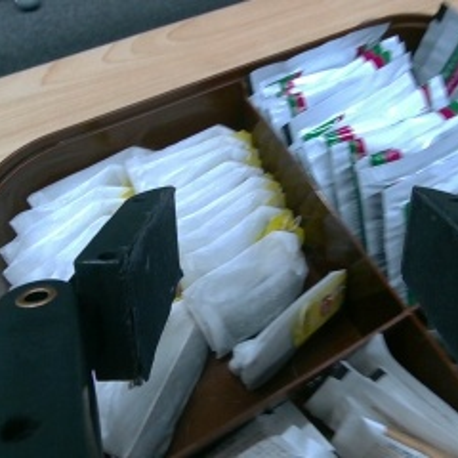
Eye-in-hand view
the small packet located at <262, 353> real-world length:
5.9 cm
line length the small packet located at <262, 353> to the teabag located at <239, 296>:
2.9 cm
